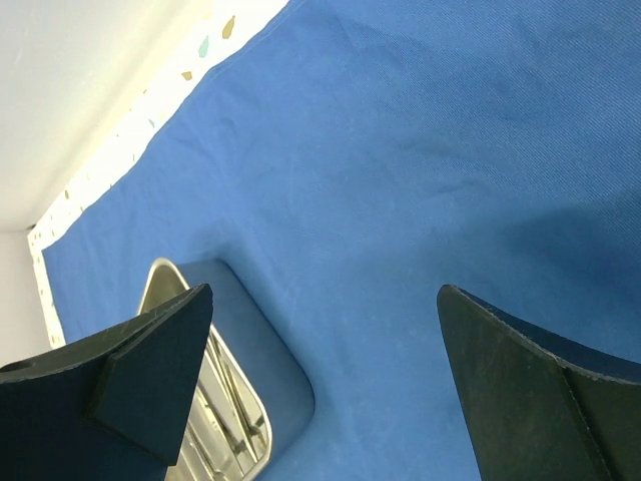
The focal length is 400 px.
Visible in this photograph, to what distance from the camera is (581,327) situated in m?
0.145

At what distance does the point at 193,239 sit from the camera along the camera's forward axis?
32.0 centimetres

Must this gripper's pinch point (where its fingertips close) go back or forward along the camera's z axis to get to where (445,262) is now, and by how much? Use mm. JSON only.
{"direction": "forward", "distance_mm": 29}

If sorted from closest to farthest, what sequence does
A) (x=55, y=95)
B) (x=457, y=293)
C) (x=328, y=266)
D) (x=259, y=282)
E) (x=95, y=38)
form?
(x=457, y=293) < (x=328, y=266) < (x=259, y=282) < (x=95, y=38) < (x=55, y=95)

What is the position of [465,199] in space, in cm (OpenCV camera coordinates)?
(5.8, -2.0, 16.8)

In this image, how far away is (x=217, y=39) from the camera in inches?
10.97

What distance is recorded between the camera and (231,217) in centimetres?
28.0

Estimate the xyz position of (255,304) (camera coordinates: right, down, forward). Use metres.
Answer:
(-0.050, 0.039, 0.272)

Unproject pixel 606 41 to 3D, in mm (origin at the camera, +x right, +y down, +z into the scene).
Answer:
(92, -68, 129)

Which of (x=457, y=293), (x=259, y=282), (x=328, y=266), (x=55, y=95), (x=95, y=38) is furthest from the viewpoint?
(x=55, y=95)

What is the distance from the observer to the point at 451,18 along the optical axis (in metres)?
0.162

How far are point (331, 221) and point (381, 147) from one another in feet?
0.166

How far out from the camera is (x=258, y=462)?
0.228 m

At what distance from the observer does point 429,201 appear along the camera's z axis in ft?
0.590

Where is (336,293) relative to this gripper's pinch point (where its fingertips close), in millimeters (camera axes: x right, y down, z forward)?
(6, 8, 76)

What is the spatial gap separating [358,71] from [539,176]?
101 mm

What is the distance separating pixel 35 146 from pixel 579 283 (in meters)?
0.548

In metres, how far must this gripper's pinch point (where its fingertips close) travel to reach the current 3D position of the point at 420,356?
0.074

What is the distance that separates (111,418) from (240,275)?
0.667 ft

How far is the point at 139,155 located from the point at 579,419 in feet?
1.346

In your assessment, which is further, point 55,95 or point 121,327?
point 55,95

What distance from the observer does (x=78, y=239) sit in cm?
51.9

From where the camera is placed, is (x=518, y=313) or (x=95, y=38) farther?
(x=95, y=38)

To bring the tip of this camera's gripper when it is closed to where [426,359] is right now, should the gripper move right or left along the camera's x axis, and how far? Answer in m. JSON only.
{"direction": "right", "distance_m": 0.049}

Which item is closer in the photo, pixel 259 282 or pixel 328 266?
pixel 328 266

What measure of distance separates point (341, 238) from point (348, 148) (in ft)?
0.158

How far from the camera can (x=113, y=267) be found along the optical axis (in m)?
0.446
